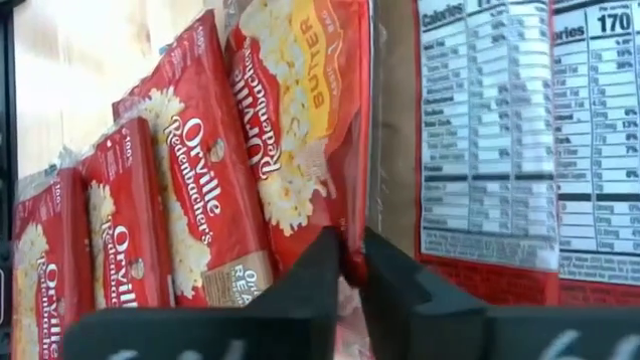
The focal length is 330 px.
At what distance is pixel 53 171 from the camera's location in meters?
0.225

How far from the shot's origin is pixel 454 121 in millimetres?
106

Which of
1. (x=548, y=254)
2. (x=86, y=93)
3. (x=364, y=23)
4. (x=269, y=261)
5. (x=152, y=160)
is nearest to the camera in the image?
(x=548, y=254)

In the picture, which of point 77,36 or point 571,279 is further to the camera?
point 77,36

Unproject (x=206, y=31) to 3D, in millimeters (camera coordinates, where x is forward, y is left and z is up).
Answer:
(167, 58, 76)

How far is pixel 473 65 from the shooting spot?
105 millimetres

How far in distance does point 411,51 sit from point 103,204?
186mm

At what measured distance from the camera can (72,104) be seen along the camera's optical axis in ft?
0.805

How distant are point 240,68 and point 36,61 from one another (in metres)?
0.233

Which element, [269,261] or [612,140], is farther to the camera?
[269,261]

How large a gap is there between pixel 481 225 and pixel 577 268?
0.030 meters

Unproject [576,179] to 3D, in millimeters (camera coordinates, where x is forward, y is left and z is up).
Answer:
(98, -78, 0)

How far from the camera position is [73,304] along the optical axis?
17.7 centimetres

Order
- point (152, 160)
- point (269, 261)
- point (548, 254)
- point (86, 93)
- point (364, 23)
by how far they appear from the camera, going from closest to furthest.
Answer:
1. point (548, 254)
2. point (364, 23)
3. point (269, 261)
4. point (152, 160)
5. point (86, 93)

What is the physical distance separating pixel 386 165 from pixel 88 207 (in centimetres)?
18.9

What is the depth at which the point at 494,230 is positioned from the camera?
3.71 inches

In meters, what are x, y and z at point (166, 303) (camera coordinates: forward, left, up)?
(0.156, 0.074, -0.060)

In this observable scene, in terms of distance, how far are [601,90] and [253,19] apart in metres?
0.141

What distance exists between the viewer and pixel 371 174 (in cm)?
11.2

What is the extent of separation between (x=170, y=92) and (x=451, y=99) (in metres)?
0.146

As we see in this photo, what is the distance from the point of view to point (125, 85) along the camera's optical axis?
0.226m

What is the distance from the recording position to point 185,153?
166 mm

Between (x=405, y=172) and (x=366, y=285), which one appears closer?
(x=366, y=285)
